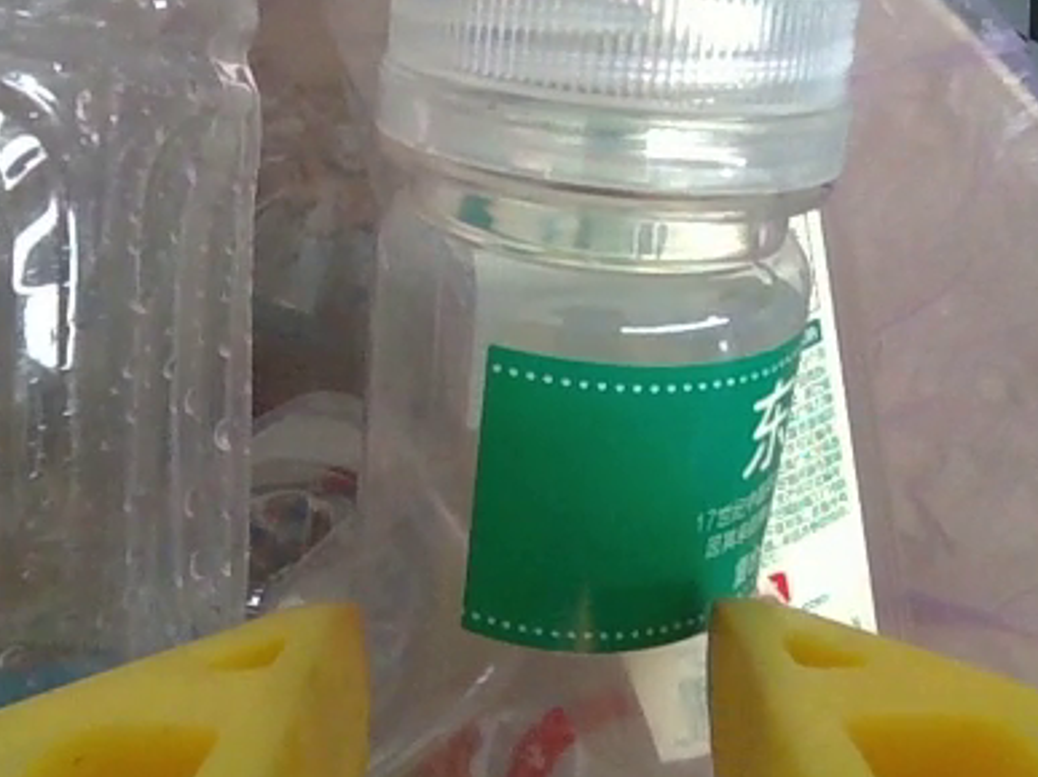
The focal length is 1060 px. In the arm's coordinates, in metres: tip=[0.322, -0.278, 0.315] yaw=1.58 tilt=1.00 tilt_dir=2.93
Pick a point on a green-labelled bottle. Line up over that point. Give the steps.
Green-labelled bottle: at (620, 427)
Going straight down, the gripper lands at: (482, 683)
Gap right in the picture ≈ 0.003 m
Gap up in the picture ≈ 0.017 m
Picture right, in the arm's axes = (cos(yaw), sin(yaw)) = (cos(1.58), sin(1.58)) = (-0.009, 1.000)
Picture up, in the arm's axes = (-sin(yaw), cos(yaw)) = (-1.000, -0.009)
Move = gap right * picture right + gap up * picture up = 0.003 * (-0.009, 1.000) + 0.017 * (-1.000, -0.009) = (-0.017, 0.003) m
New position = tip + move = (0.322, -0.278) + (-0.017, 0.003) = (0.305, -0.275) m
Length of the move = sqrt((-0.017)^2 + 0.003^2) = 0.017 m
Lined up to begin with (within 0.02 m)? 0.017 < 0.02, so yes
